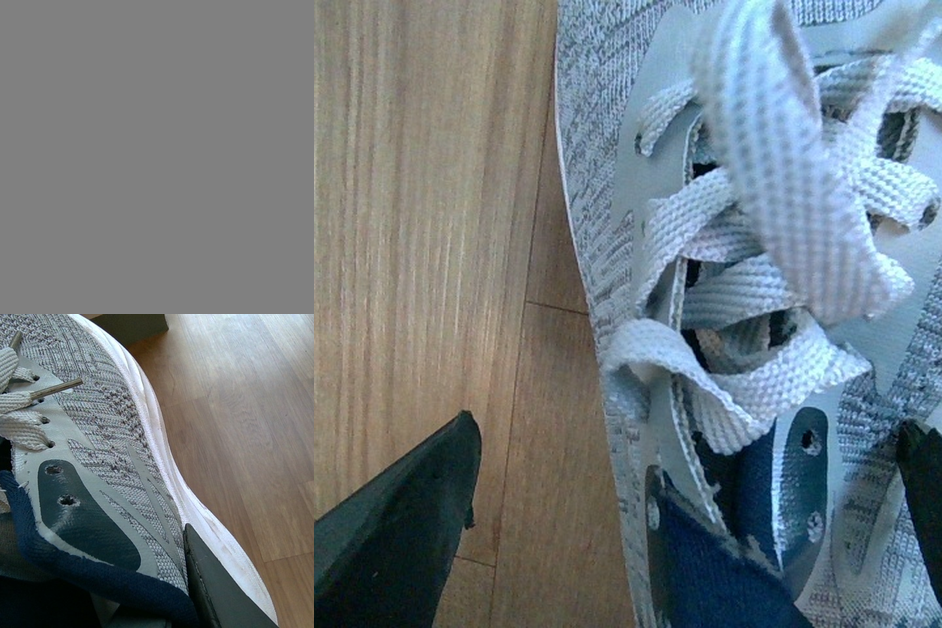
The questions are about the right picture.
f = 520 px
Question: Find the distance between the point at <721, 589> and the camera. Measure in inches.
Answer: 2.4 inches

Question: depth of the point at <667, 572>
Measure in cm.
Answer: 6.3 centimetres

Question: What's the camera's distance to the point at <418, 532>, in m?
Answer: 0.077 metres

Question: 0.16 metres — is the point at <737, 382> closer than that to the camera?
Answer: yes

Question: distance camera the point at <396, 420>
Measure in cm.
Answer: 18.7 centimetres

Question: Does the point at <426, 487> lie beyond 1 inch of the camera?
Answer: yes

